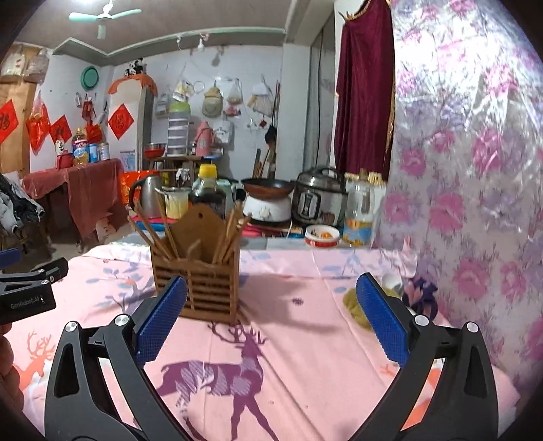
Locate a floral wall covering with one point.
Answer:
(475, 170)

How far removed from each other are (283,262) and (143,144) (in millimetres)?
2377

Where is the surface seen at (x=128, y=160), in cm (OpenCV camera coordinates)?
(-166.7, -65.9, 195.2)

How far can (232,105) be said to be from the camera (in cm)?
216.9

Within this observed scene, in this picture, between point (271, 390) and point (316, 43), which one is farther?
point (316, 43)

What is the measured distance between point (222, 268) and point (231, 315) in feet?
0.290

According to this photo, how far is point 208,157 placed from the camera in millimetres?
1984

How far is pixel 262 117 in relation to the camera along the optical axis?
2.238 metres

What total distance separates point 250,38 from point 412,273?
8.583ft

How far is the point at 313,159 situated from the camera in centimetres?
225.1

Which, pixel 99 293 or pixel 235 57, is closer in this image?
pixel 99 293

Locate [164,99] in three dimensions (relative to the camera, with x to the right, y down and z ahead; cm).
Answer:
(-134.3, -146.4, 204.5)

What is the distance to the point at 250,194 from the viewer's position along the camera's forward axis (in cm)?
92.3

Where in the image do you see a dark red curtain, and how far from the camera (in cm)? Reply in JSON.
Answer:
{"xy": [363, 102], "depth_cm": 80.0}

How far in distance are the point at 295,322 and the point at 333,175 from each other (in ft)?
2.668

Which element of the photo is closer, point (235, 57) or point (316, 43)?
point (316, 43)

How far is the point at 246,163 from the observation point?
2.406 m

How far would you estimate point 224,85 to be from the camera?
6.829 ft

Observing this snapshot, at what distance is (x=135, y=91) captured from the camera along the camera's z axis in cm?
170.0
